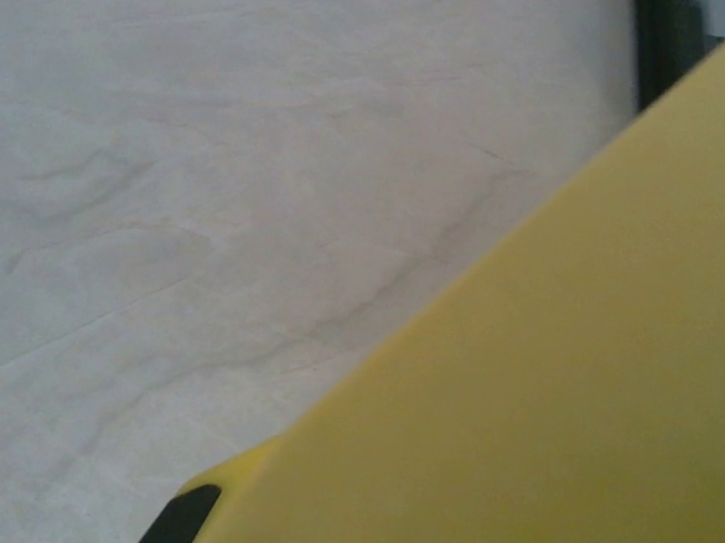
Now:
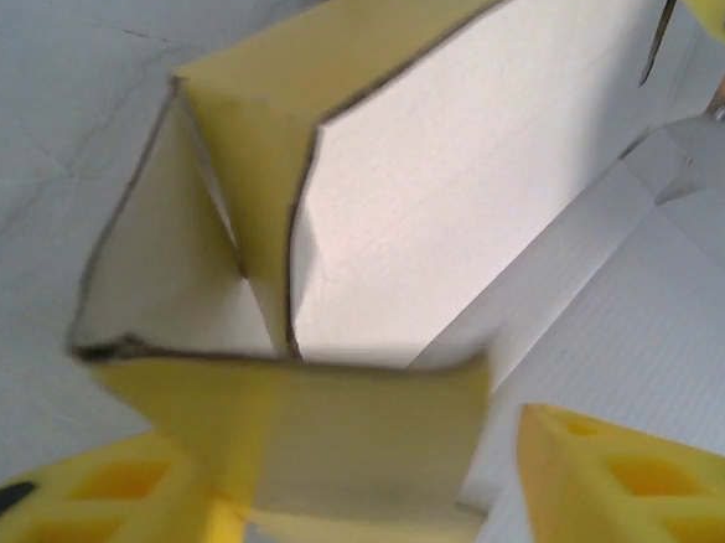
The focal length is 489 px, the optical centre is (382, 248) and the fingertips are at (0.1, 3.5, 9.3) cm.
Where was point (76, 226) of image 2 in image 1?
[432, 294]
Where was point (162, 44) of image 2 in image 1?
[508, 166]
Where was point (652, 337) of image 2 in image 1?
out of view
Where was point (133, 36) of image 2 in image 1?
[489, 156]
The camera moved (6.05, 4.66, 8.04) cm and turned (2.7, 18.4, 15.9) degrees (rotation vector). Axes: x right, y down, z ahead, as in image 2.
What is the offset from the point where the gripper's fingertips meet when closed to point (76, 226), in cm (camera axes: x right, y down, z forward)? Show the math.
Same point in image 1: (432, 294)
Lens distortion: small
With the camera's turn undone = (432, 294) rotated by (-2.7, -18.4, -15.9) degrees = (289, 324)
Disparity in x = 289 - 76 = 213 px
Pixels from centre = 289 - 382 = -93 px
Depth = (focal length · move right - pixels from centre · move ahead) / disparity = (489 · 6.05 - (-93) · 8.04) / 213 = (2958.45 - (-747.72)) / 213 = 3706.17 / 213 = 17.4 cm
Right of the camera = (x - centre x) · depth / focal length = (76 - 382) · 17.4 / 489 = -10.9 cm
Down from the camera = (y - centre y) · depth / focal length = (226 - 248) · 17.4 / 489 = -0.8 cm
From the fingertips = (right, down, depth) - fingertips = (-10.9, -0.8, 17.4) - (0.1, 3.5, 9.3) = (-11.0, -4.3, 8.1) cm
If I closed now, would that point be between the fingertips? no
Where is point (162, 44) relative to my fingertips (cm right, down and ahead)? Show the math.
Same point in image 1: (508, 166)
Lens distortion: small
With the camera's turn undone = (508, 166) rotated by (-2.7, -18.4, -15.9) degrees = (327, 182)
Disparity in x = 327 - 162 = 165 px
Pixels from centre = 327 - 382 = -55 px
Depth = (focal length · move right - pixels from centre · move ahead) / disparity = (489 · 6.05 - (-55) · 8.04) / 165 = (2958.45 - (-442.2)) / 165 = 3400.65 / 165 = 20.6 cm
Right of the camera ≈ -9.4 cm
Down from the camera ≈ -8.7 cm
From the fingertips = (right, down, depth) - fingertips = (-9.4, -8.7, 20.6) - (0.1, 3.5, 9.3) = (-9.5, -12.2, 11.3) cm
If I closed now, would that point be between the fingertips? no
